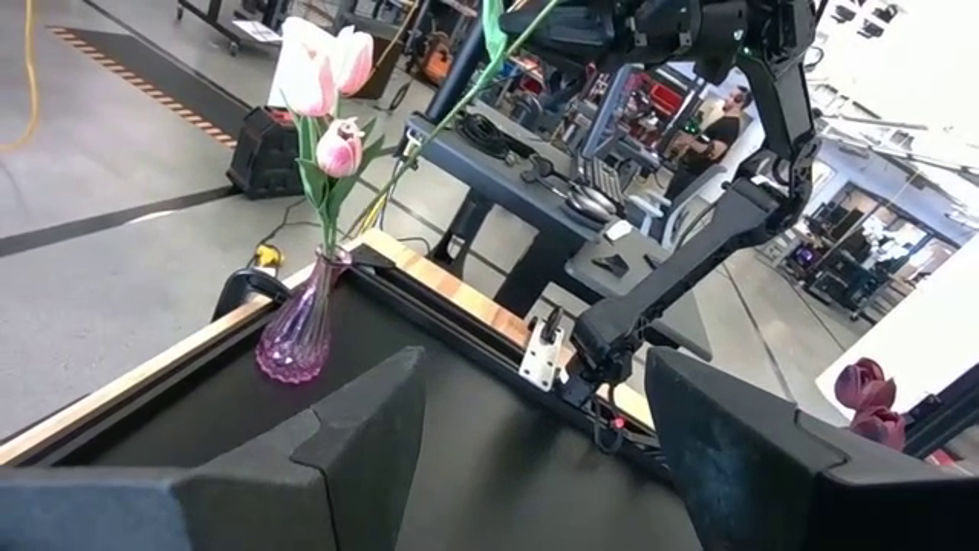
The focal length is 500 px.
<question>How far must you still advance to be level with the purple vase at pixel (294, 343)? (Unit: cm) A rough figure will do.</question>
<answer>34</answer>
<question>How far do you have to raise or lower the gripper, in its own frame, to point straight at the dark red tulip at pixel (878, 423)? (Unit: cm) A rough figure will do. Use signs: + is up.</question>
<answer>-16</answer>
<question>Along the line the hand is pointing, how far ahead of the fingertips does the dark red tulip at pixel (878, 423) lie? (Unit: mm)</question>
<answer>198</answer>
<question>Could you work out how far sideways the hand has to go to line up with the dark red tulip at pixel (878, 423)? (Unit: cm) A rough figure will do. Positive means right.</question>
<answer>26</answer>
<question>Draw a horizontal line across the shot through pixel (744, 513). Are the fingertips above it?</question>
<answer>yes</answer>
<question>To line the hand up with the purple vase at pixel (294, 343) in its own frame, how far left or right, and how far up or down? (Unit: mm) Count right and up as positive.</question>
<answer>(-208, -169)</answer>
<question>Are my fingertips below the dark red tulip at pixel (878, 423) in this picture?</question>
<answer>no</answer>
